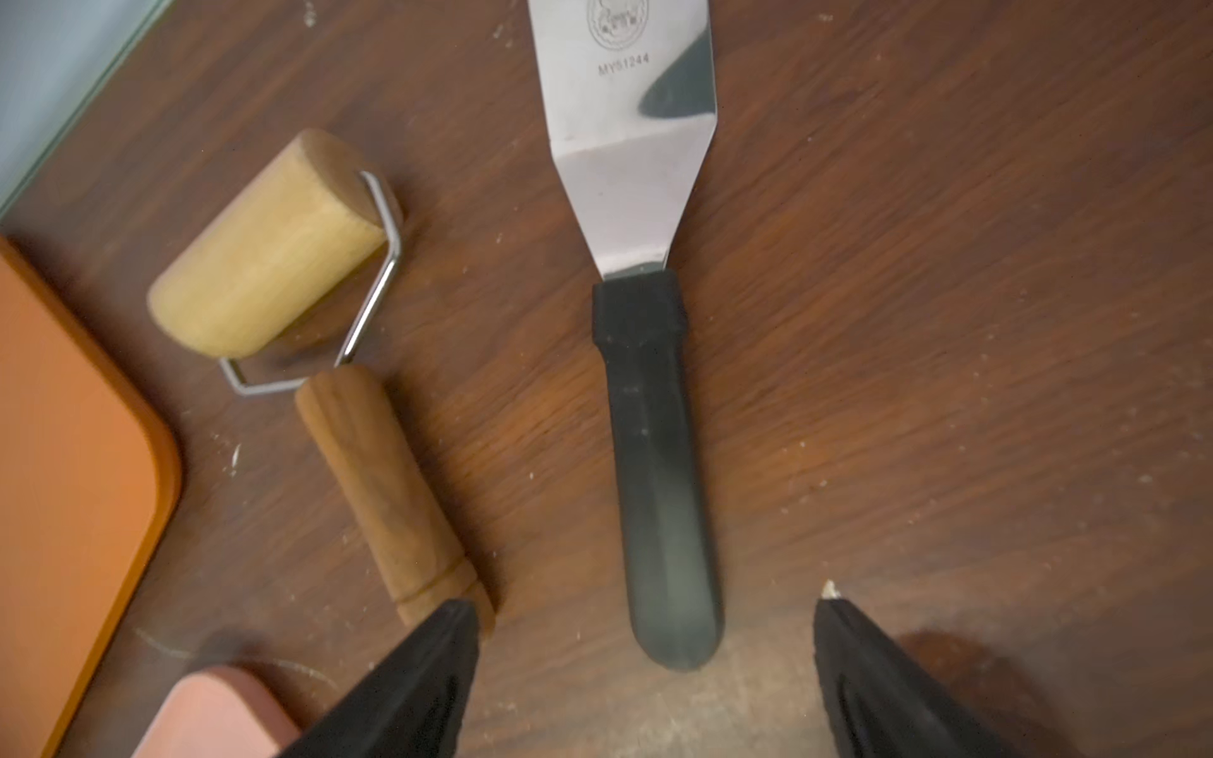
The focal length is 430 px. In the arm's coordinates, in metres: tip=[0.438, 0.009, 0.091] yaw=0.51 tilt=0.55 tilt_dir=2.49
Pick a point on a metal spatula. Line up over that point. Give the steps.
Metal spatula: pixel (656, 460)
Spot straight below the gripper: (653, 546)
Error right in the image ~ 0.002 m
Error up in the image ~ 0.028 m
Image right, in the arm's axes = (cos(yaw), sin(yaw)) = (cos(0.51), sin(0.51)) = (0.873, 0.488)
Image up, in the arm's axes = (-sin(yaw), cos(yaw)) = (-0.488, 0.873)
Move = error right * image right + error up * image up = 0.002 * (0.873, 0.488) + 0.028 * (-0.488, 0.873) = (-0.012, 0.025) m
Goal = tip + move = (0.438, 0.009) + (-0.012, 0.025) = (0.426, 0.034) m
Length of the move = sqrt((-0.012)**2 + 0.025**2) = 0.028 m
Lined up before moving (within 0.02 m)? 0.028 >= 0.02, so no
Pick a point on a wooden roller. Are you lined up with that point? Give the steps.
Wooden roller: pixel (275, 250)
Spot straight below the gripper: (653, 546)
Error right in the image ~ -0.137 m
Error up in the image ~ 0.097 m
Image right, in the arm's axes = (cos(yaw), sin(yaw)) = (cos(0.51), sin(0.51)) = (0.873, 0.488)
Image up, in the arm's axes = (-sin(yaw), cos(yaw)) = (-0.488, 0.873)
Move = error right * image right + error up * image up = -0.137 * (0.873, 0.488) + 0.097 * (-0.488, 0.873) = (-0.167, 0.018) m
Goal = tip + move = (0.438, 0.009) + (-0.167, 0.018) = (0.271, 0.027) m
Length of the move = sqrt((-0.167)**2 + 0.018**2) = 0.168 m
Lined up (within 0.02 m)? 0.168 >= 0.02, so no
